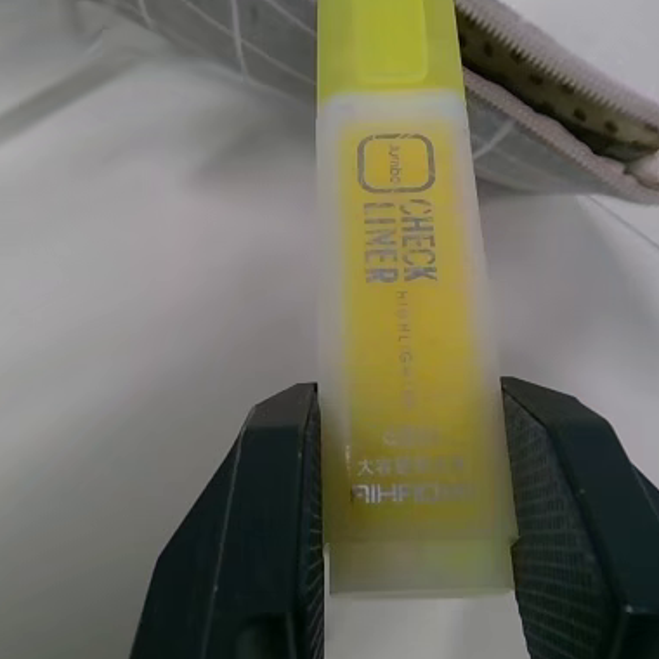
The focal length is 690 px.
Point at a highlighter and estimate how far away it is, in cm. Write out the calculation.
Position in the image: (408, 278)
Edges: (329, 279), (484, 268)
Span in the image = sqrt((484 - 329)**2 + (279 - 268)**2) = 155 px
Physical span ~ 2.2 cm
Depth = focal length * physical span / span in the image = 690 * 2.2 / 155 = 9.8 cm
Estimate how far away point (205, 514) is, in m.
0.068
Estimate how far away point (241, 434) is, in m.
0.080
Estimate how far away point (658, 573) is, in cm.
6.0
